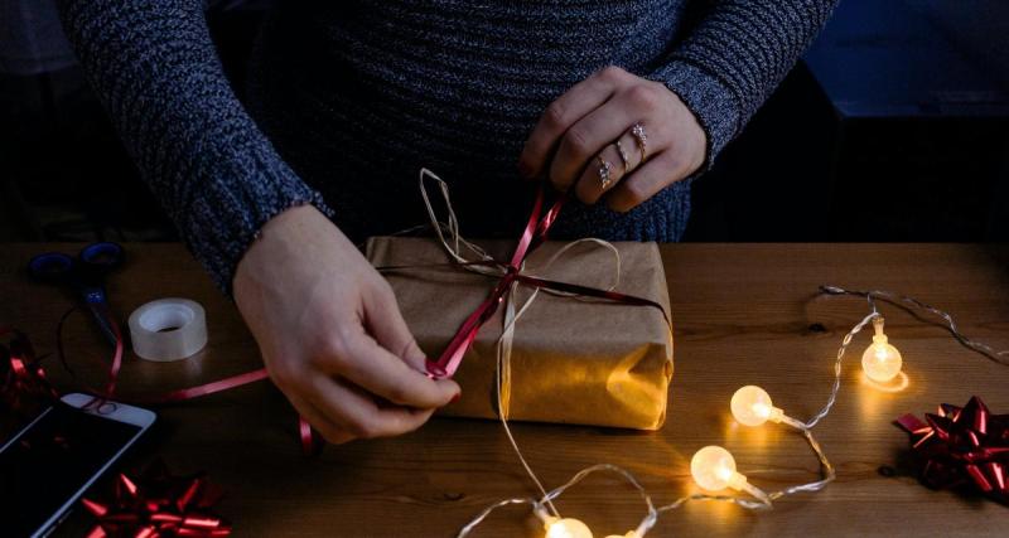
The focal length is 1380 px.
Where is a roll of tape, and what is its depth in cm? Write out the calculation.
Pixel: (168, 329)
Edge pixels: (130, 334), (206, 324)
Span in pixels = sqrt((206 - 130)^2 + (334 - 324)^2) = 77 px
Actual span: about 5.1 cm
Depth = focal length * actual span / span in pixels = 1380 * 5.1 / 77 = 91.4 cm
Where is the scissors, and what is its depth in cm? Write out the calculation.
Pixel: (82, 277)
Edge pixels: (46, 252), (116, 331)
Span in pixels = sqrt((116 - 46)^2 + (331 - 252)^2) = 106 px
Actual span: about 7.7 cm
Depth = focal length * actual span / span in pixels = 1380 * 7.7 / 106 = 100.2 cm
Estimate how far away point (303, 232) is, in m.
0.775
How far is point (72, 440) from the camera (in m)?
0.839
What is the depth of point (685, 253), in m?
1.035
